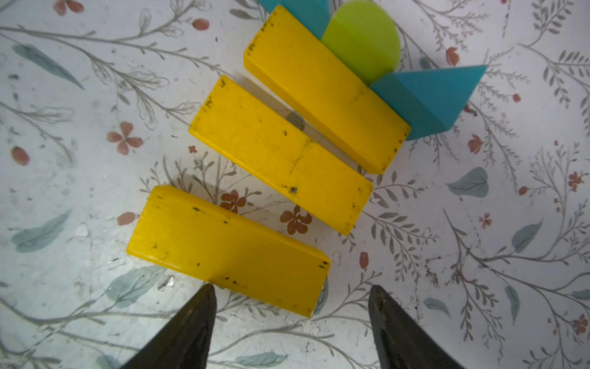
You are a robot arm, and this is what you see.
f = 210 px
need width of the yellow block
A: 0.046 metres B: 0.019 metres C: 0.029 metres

C

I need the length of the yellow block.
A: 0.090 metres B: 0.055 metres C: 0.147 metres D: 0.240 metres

A

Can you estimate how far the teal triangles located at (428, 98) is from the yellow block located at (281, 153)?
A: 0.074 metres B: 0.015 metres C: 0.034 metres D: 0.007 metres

A

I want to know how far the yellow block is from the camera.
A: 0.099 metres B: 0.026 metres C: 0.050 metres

A

